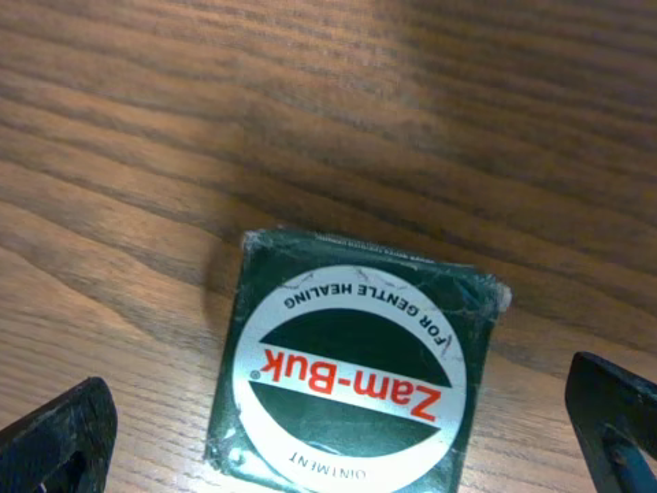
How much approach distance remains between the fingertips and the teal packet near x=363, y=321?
Approximately 16mm
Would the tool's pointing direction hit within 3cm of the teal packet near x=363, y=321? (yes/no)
Yes
